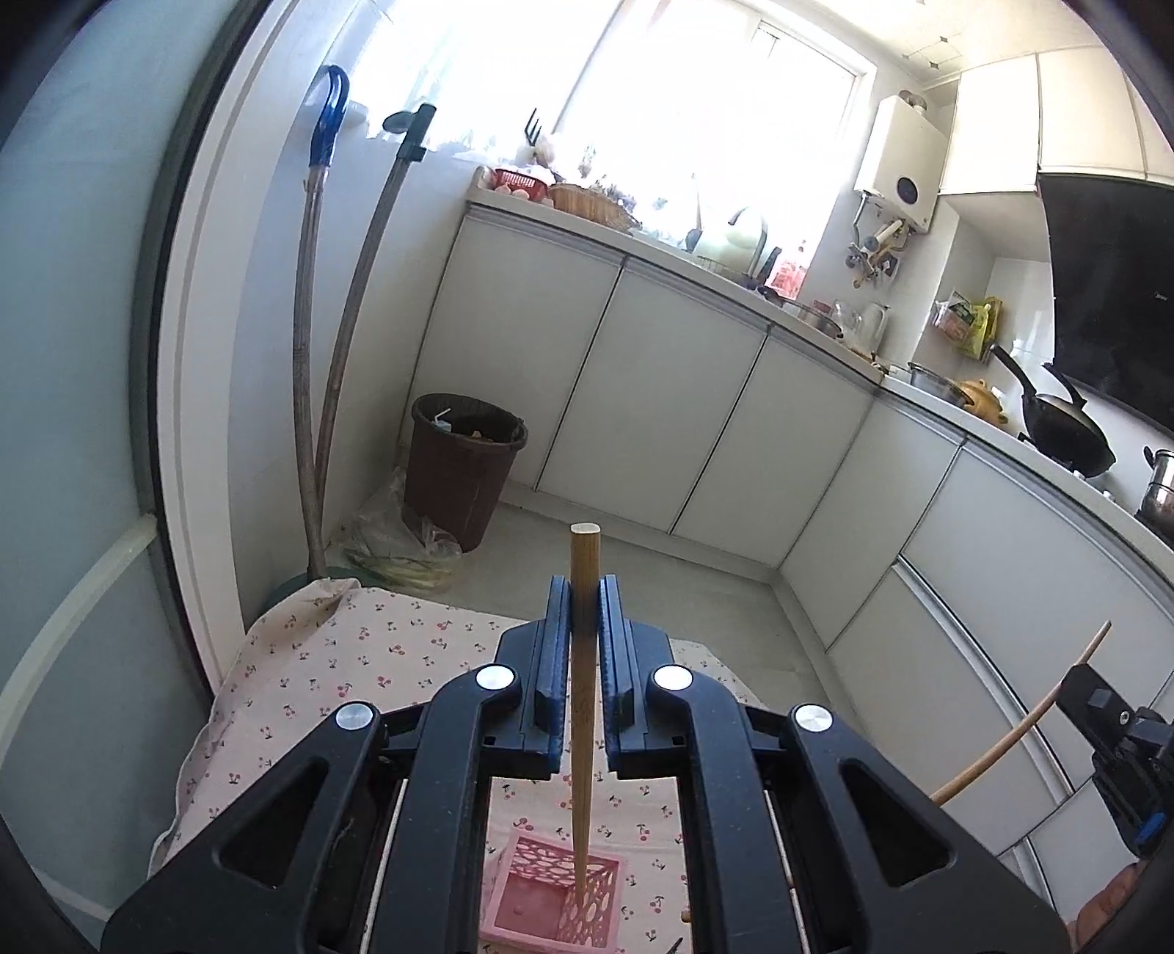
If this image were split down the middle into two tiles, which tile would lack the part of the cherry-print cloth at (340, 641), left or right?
right

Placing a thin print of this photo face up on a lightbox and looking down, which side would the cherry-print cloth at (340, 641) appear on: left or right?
left

